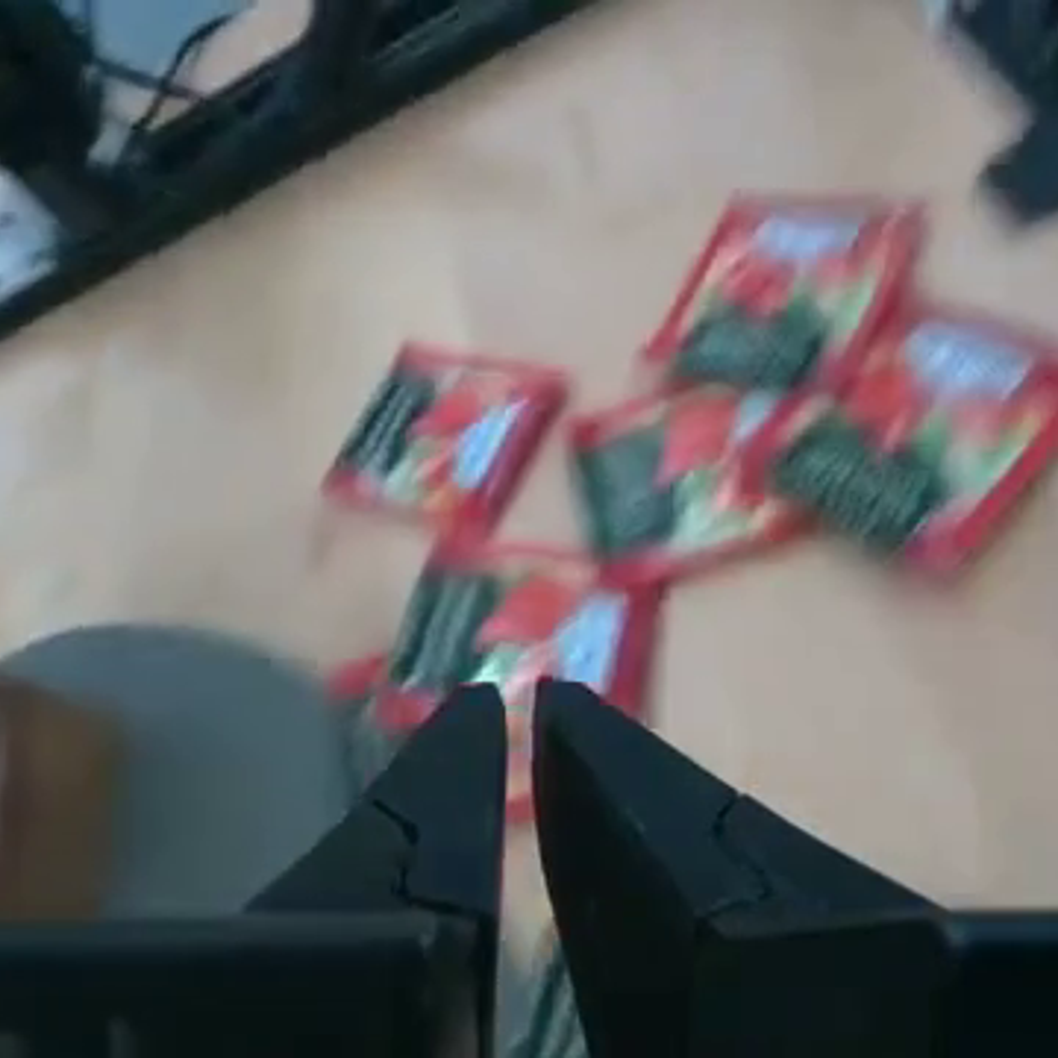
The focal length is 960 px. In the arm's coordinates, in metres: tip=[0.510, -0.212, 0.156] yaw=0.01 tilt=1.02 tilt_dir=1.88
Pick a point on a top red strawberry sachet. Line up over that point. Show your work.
Top red strawberry sachet: pixel (794, 289)
Going straight down, the gripper lands at: (745, 953)
Offset right in the picture ≈ 0.054 m
Offset up in the picture ≈ 0.184 m
Picture right, in the arm's axes = (cos(yaw), sin(yaw)) = (cos(0.01), sin(0.01)) = (1.000, 0.010)
Picture up, in the arm's axes = (-sin(yaw), cos(yaw)) = (-0.010, 1.000)
Move = offset right × picture right + offset up × picture up = 0.054 × (1.000, 0.010) + 0.184 × (-0.010, 1.000) = (0.052, 0.185) m
New position = tip + move = (0.510, -0.212) + (0.052, 0.185) = (0.562, -0.027) m
Distance to move = √(0.052² + 0.185²) = 0.192 m
Lined up before the move (within 0.02 m)? 0.192 ≥ 0.02, so no
